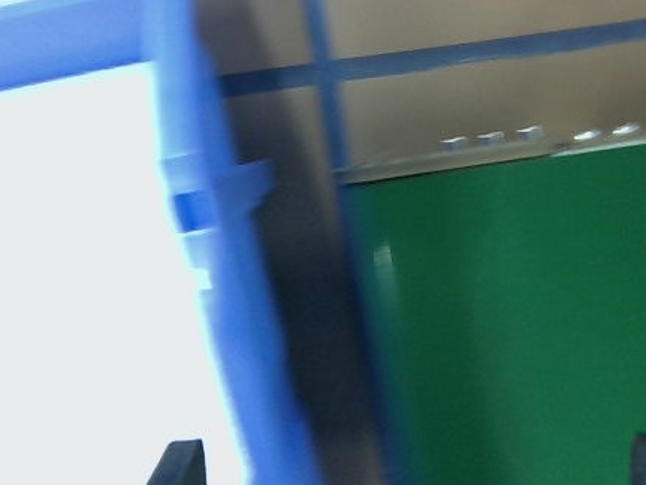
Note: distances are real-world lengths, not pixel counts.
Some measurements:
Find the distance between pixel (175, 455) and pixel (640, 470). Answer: 9.3 cm
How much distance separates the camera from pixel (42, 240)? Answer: 30.2 cm
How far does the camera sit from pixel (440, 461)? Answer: 26.8 cm
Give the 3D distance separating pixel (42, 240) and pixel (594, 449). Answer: 24.0 cm
